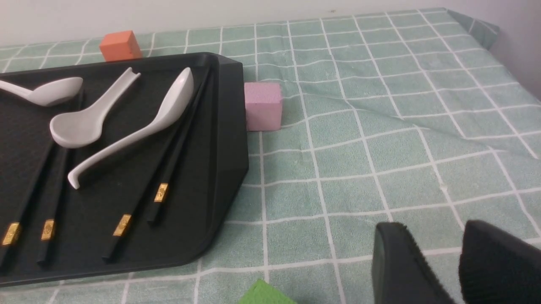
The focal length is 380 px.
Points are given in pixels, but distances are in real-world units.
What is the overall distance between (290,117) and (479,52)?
0.292 m

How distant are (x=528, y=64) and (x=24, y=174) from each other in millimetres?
774

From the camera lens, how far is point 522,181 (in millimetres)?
330

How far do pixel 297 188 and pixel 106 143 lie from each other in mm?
202

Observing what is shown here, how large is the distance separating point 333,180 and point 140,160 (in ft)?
0.602

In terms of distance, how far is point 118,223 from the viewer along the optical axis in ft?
1.030

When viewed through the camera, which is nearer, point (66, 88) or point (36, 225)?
point (36, 225)

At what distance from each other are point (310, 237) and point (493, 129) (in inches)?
9.57

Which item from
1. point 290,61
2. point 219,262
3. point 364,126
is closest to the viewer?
point 219,262

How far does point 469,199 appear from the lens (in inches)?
12.60

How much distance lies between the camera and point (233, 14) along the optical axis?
609 mm

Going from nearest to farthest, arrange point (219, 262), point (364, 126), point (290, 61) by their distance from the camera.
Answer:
point (219, 262), point (364, 126), point (290, 61)

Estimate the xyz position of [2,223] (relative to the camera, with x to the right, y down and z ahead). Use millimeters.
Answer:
(-232, 55, 323)

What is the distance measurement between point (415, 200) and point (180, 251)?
19.5 centimetres

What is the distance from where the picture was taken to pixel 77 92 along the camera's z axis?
0.459 m

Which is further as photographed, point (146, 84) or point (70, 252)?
point (146, 84)

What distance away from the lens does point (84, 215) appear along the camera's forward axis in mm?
323

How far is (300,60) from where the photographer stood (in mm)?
528

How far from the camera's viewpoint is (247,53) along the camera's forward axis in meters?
0.549

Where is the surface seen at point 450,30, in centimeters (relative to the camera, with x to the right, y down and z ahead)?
(25.1, -18.8, 56.4)

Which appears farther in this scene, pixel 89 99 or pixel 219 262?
pixel 89 99

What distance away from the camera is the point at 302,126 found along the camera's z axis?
40.4 centimetres

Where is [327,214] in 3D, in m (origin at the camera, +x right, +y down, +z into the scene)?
(0.041, 0.046, 0.316)
